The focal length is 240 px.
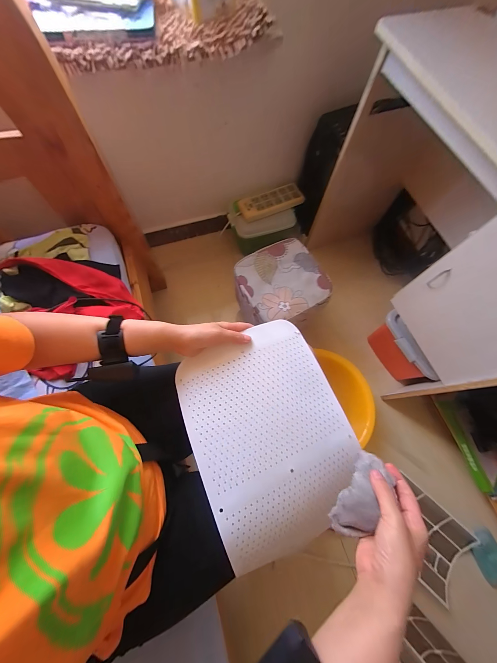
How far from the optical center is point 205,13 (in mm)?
564

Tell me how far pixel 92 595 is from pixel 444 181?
4.385 feet

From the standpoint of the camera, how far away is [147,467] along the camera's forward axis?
14.23 inches

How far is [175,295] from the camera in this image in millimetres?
1133

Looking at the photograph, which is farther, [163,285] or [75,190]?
[163,285]

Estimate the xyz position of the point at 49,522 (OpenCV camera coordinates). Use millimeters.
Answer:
(-174, 168, 210)

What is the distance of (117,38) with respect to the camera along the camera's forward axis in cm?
51.4

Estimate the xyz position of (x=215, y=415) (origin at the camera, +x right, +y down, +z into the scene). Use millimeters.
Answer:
(-54, 139, 400)

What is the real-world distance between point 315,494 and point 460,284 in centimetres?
55.5

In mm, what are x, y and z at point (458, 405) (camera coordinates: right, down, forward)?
(718, 255, 833)

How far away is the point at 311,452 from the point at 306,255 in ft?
2.069

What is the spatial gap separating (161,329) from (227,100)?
2.385ft

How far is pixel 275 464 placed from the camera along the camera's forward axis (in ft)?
1.265

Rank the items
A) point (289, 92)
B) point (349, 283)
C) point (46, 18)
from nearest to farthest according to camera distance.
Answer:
point (46, 18), point (289, 92), point (349, 283)

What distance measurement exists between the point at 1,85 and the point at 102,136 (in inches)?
14.42

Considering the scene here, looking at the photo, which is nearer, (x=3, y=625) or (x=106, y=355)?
(x=3, y=625)

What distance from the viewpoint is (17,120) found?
448 mm

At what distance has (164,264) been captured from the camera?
44.30 inches

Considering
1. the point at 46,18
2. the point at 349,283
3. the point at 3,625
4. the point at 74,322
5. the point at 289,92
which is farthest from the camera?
the point at 349,283

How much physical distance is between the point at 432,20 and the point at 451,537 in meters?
1.391

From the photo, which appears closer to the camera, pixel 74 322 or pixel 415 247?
pixel 74 322

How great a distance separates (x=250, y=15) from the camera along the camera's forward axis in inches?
22.40

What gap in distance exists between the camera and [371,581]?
24.9 centimetres
